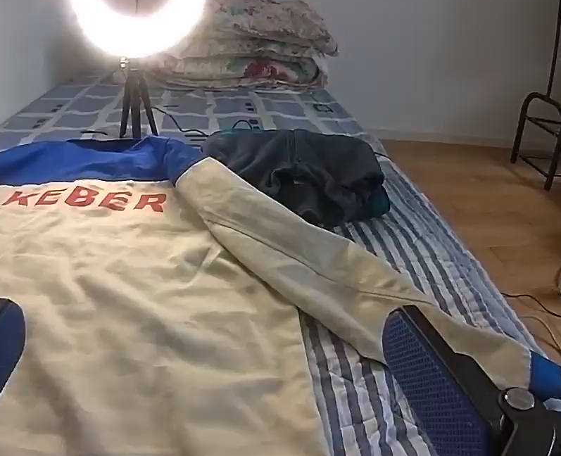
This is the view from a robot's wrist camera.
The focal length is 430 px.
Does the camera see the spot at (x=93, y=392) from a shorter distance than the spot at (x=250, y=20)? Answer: Yes
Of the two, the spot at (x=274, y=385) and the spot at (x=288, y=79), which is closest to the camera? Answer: The spot at (x=274, y=385)
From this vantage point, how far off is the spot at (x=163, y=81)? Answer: About 4.4 ft
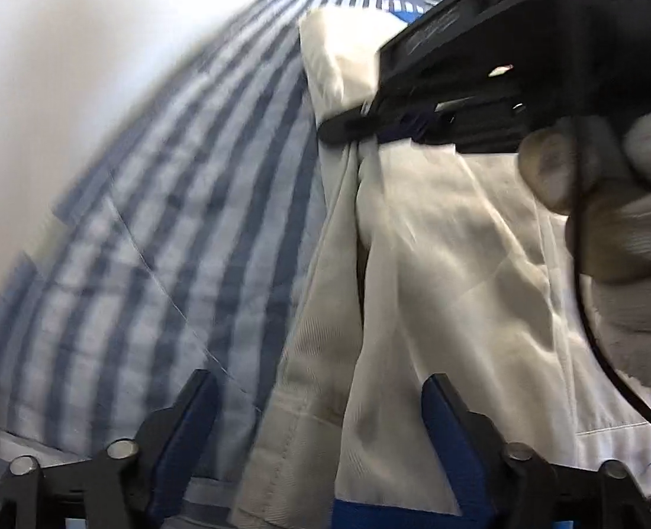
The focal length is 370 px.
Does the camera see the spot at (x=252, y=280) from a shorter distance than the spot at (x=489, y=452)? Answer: No
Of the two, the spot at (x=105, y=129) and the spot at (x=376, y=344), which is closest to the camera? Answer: The spot at (x=376, y=344)
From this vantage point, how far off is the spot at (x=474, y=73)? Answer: About 0.3 ft
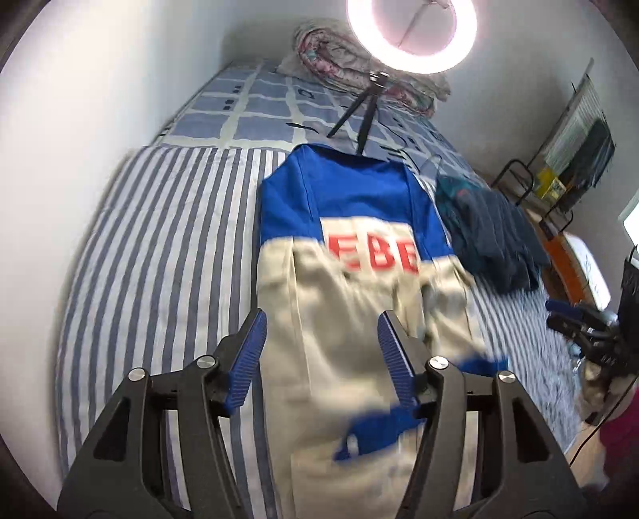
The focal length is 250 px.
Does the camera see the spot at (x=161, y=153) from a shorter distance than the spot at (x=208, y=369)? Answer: No
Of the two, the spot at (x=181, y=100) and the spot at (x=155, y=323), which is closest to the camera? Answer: The spot at (x=155, y=323)
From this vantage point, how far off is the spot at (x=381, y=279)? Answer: About 0.9 ft
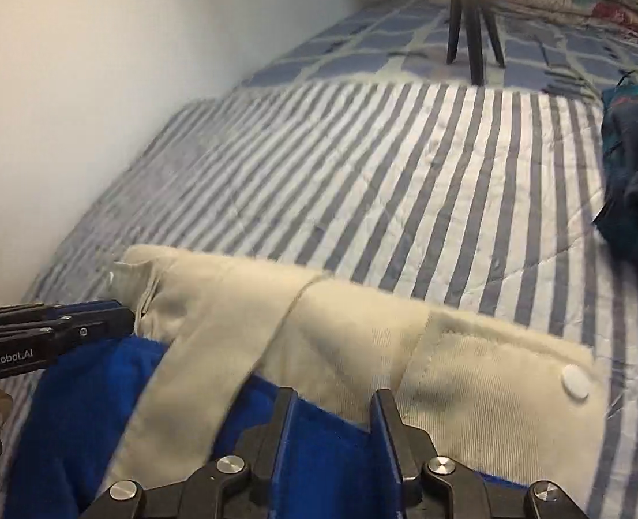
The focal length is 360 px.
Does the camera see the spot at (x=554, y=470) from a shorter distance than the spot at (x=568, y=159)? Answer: Yes
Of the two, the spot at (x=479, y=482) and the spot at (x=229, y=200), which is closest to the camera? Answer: The spot at (x=479, y=482)
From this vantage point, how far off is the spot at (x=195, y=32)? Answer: About 1.5 ft
